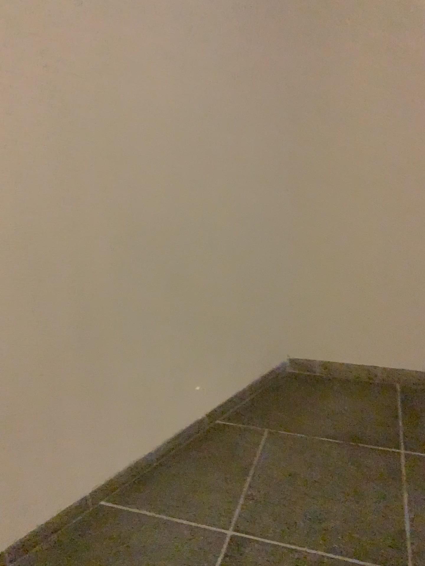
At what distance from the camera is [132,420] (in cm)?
178

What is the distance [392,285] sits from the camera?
2.30 metres

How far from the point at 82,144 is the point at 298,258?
51.9 inches

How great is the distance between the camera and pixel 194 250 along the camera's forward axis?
189cm

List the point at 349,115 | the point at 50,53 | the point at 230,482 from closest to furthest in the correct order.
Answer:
the point at 50,53, the point at 230,482, the point at 349,115

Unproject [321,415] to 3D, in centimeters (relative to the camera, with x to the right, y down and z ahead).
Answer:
(50, 63, 213)

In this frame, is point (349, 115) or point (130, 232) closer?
point (130, 232)

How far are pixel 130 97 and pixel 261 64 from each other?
2.54 feet

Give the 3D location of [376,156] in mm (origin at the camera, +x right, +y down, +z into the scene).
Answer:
(751, -547, 2148)

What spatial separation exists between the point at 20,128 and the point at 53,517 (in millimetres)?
1246

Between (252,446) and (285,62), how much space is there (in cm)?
168

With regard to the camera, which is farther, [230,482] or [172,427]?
[172,427]

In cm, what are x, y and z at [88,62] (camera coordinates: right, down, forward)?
(-36, -63, 139)

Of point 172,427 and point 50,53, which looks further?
point 172,427

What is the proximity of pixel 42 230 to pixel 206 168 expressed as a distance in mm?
740

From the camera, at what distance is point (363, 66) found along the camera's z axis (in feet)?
6.74

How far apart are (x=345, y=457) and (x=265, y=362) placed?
2.32 ft

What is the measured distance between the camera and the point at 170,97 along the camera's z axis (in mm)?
1661

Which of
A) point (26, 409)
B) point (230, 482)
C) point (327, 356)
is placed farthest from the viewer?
point (327, 356)

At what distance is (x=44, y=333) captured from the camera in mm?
1428

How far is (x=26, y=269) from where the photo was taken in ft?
4.42

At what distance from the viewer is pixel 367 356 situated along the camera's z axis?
2.45 m

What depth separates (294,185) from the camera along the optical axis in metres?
2.27
